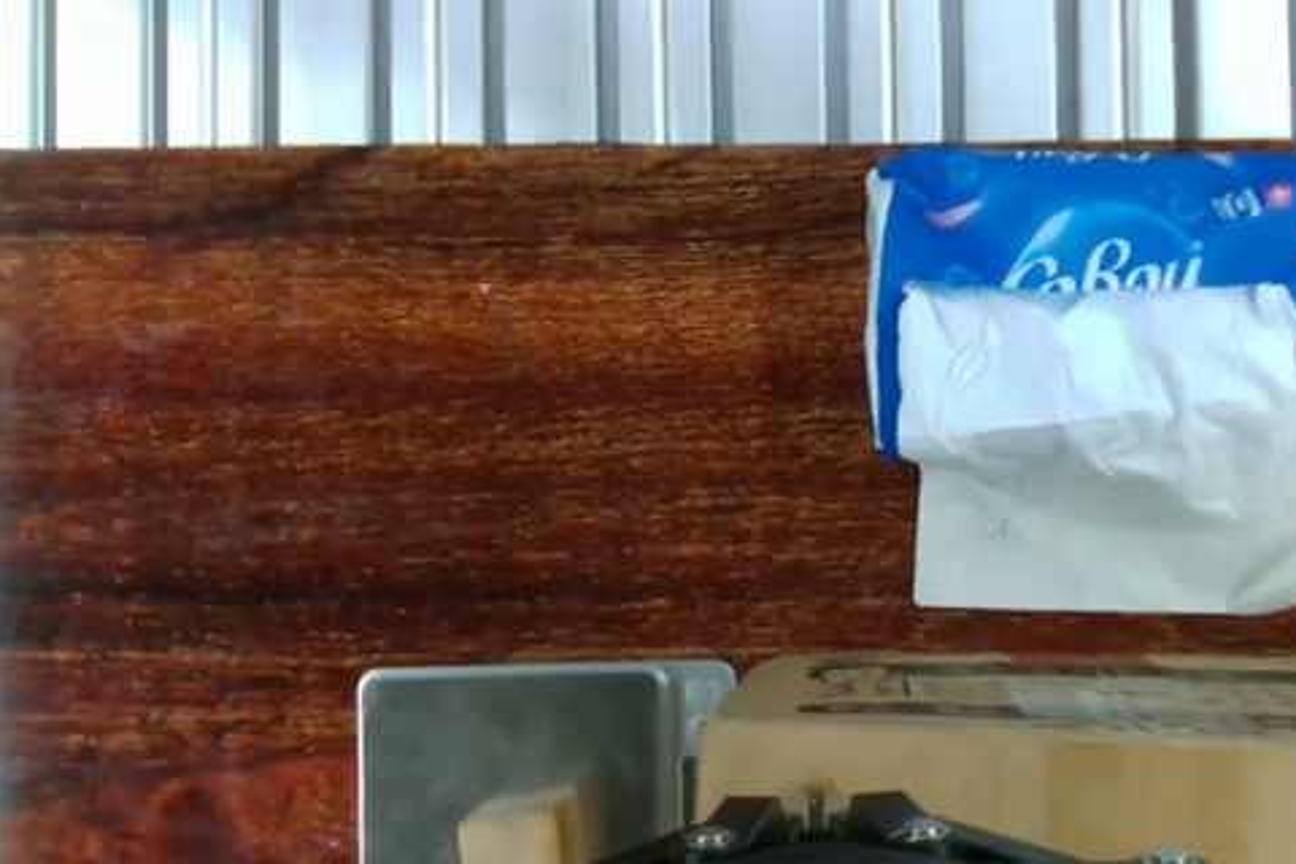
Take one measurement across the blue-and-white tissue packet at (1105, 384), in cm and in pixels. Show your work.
Actual span ≈ 15.1 cm
Opposite edges: (1104, 608), (1108, 154)
Span in the image = √((1108 − 1104)² + (608 − 154)²) = 454 px
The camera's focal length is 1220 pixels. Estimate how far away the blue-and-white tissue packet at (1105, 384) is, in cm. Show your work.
Distance = focal length × actual span / span in the image = 1220 × 15.1 / 454 = 40.6 cm
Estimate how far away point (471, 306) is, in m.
0.430
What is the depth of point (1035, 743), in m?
0.283
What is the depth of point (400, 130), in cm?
43.2
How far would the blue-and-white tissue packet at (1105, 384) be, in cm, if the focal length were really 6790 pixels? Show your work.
Distance = focal length × actual span / span in the image = 6790 × 15.1 / 454 = 225.8 cm
